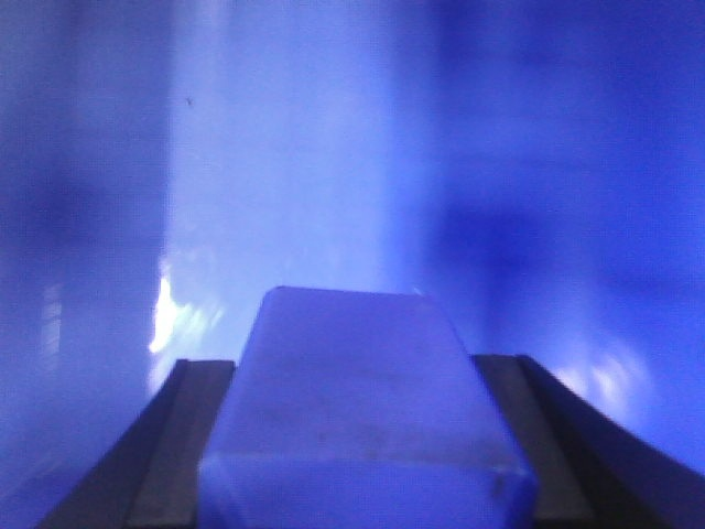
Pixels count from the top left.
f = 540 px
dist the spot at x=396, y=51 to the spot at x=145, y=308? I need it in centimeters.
Straight line: 20.1 centimeters.
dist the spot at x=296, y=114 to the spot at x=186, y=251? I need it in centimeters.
Straight line: 9.9 centimeters.
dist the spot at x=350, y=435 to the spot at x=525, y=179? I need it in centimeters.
Straight line: 26.6 centimeters.
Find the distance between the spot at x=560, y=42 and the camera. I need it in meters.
Looks like 0.316 meters.
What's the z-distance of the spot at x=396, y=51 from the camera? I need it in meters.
0.314 meters.
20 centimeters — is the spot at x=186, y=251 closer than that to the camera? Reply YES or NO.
NO.
